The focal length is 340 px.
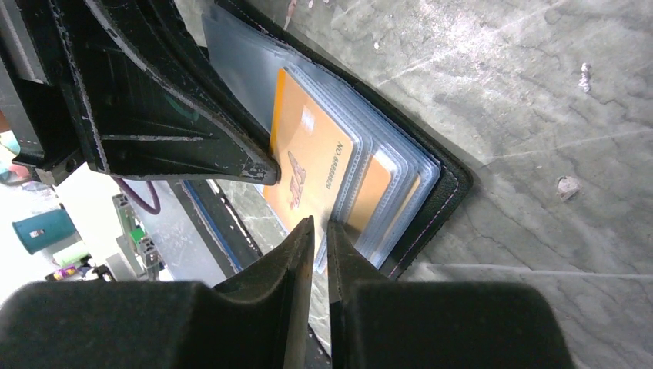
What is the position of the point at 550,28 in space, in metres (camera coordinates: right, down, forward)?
(0.053, -0.038, 0.081)

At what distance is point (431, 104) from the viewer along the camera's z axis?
11.2 cm

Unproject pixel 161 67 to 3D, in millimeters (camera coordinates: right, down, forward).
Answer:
(-69, -47, 134)

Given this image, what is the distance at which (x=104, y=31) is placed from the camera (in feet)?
0.42

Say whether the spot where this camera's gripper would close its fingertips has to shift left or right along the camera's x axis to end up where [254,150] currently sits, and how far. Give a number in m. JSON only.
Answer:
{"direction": "left", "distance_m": 0.032}

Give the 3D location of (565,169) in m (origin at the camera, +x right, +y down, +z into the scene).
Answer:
(0.064, -0.004, 0.091)

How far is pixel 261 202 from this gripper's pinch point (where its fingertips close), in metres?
0.10

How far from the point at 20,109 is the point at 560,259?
198mm

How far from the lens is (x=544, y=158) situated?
0.09m

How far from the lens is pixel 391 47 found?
115mm

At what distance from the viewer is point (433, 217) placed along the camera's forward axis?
12.1 cm

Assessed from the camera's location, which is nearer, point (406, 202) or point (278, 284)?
point (278, 284)

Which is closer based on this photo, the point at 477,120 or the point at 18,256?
the point at 477,120

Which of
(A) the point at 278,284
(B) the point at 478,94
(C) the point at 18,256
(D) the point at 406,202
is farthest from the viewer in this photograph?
(C) the point at 18,256

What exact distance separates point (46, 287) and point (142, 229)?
881 mm

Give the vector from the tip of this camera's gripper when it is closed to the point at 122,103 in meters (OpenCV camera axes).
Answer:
(-0.089, -0.055, 0.000)

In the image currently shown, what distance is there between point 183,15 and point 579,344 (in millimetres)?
262

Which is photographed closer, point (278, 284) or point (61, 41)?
point (278, 284)

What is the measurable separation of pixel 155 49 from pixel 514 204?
145 mm

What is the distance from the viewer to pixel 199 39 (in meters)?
0.21

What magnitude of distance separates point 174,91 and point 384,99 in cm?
8.6

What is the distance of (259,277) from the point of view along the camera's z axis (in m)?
0.08

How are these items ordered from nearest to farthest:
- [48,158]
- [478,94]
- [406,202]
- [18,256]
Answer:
1. [478,94]
2. [406,202]
3. [48,158]
4. [18,256]

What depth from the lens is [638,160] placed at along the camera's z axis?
0.08m

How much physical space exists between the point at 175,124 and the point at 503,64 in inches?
5.40

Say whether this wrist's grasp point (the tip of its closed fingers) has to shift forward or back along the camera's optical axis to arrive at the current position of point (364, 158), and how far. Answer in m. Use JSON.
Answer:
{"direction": "back", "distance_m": 0.032}

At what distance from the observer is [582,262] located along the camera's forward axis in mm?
97
